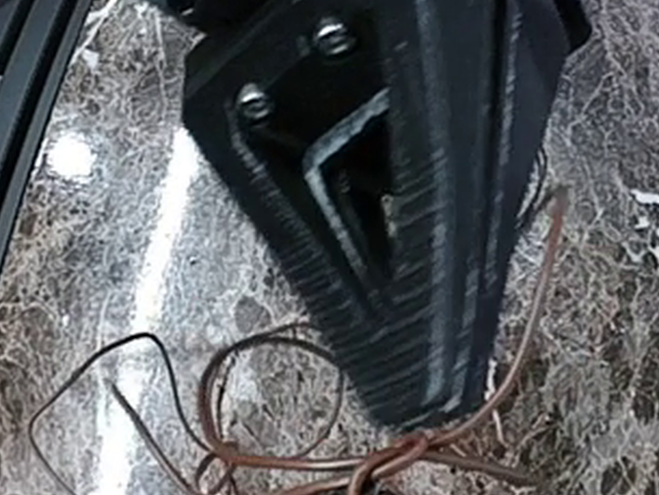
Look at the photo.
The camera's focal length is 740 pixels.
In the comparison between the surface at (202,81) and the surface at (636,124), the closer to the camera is the surface at (202,81).
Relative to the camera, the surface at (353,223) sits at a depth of 5.2 inches.
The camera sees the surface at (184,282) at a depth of 13.2 inches.
